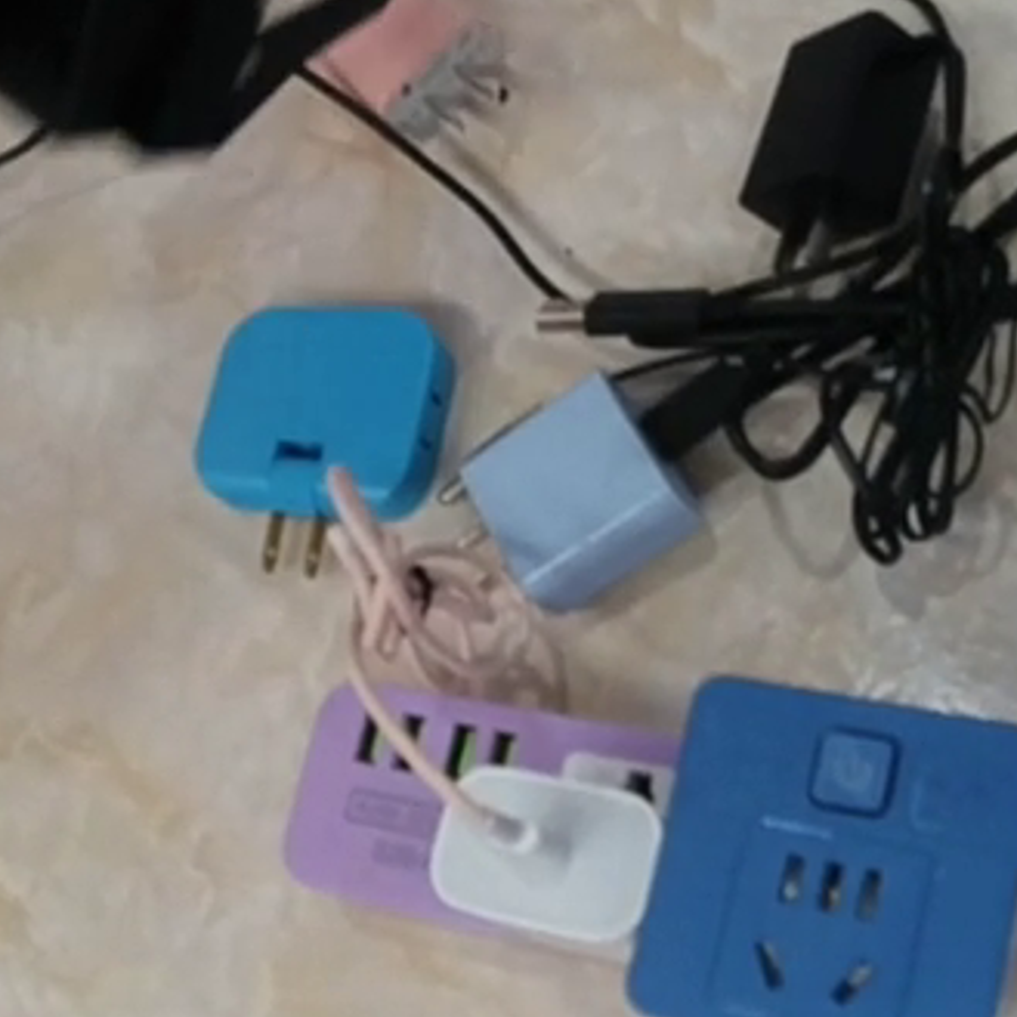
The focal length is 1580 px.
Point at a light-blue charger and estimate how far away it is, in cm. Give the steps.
Position in the image: (588, 499)
Edge pixels: (523, 418), (629, 574)
Size in pixels = sqrt((629 - 523)**2 + (574 - 418)**2) = 189 px
Actual size ~ 4.4 cm
Distance from the camera = focal length * actual size / size in pixels = 1580 * 4.4 / 189 = 36.8 cm
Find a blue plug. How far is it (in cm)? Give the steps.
Position in the image: (319, 412)
Edge pixels: (303, 572), (339, 308)
Size in pixels = sqrt((339 - 303)**2 + (572 - 308)**2) = 266 px
Actual size ~ 7.1 cm
Distance from the camera = focal length * actual size / size in pixels = 1580 * 7.1 / 266 = 42.2 cm
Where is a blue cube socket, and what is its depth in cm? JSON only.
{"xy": [836, 870], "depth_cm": 24.4}
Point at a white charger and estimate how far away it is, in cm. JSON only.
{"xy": [548, 848], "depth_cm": 27.9}
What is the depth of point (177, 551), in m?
0.429
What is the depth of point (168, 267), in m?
0.476
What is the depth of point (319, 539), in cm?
41.0
